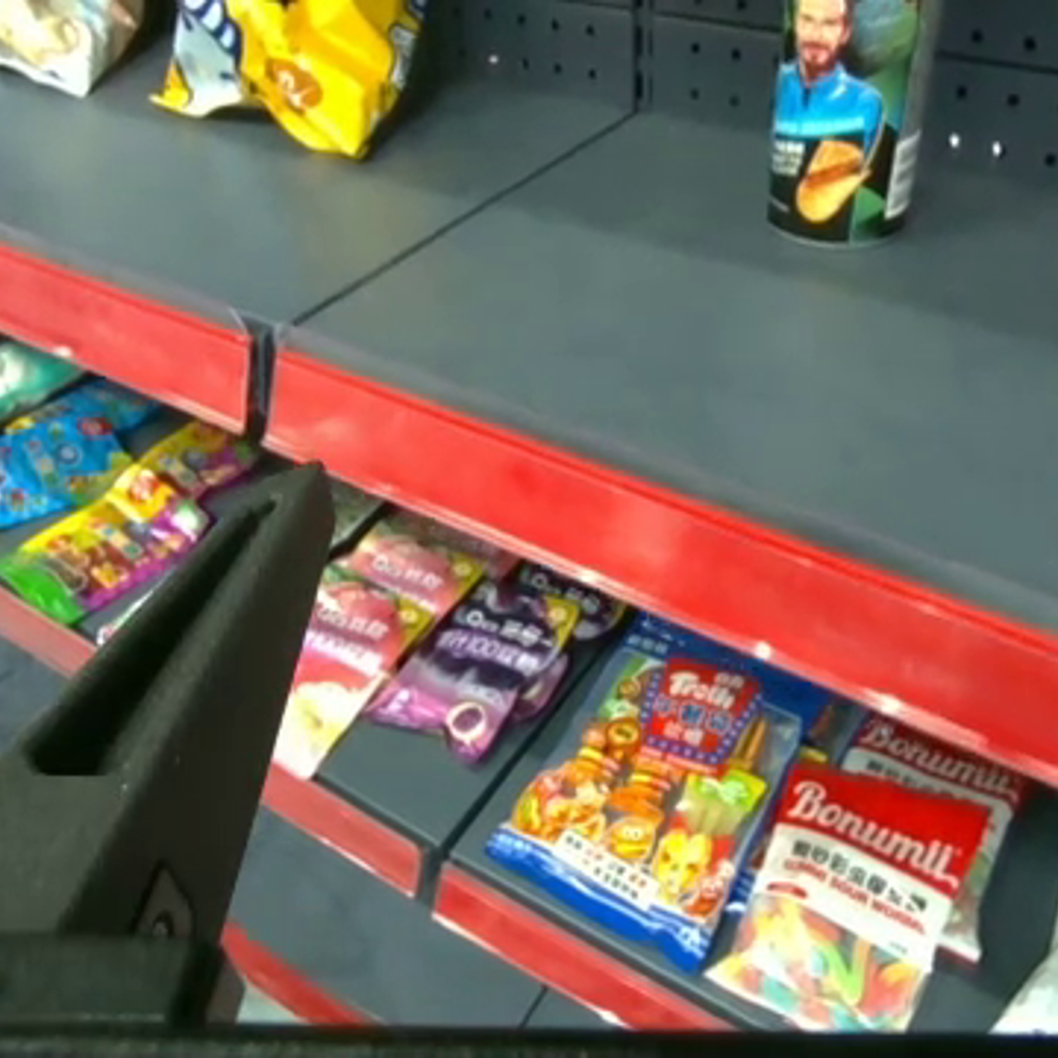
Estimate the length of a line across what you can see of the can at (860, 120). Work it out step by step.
True size ≈ 6.0 cm
Edge pixels: (773, 110), (919, 127)
Apparent size = sqrt((919 - 773)^2 + (127 - 110)^2) = 147 px
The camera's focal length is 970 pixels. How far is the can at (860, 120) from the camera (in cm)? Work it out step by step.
Distance from the camera = focal length * true size / apparent size = 970 * 6.0 / 147 = 39.6 cm
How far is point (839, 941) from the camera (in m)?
0.593
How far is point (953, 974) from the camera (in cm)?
60.3
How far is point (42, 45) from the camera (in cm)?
61.2
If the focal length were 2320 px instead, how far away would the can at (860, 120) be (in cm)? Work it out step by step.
Distance from the camera = focal length * true size / apparent size = 2320 * 6.0 / 147 = 94.7 cm
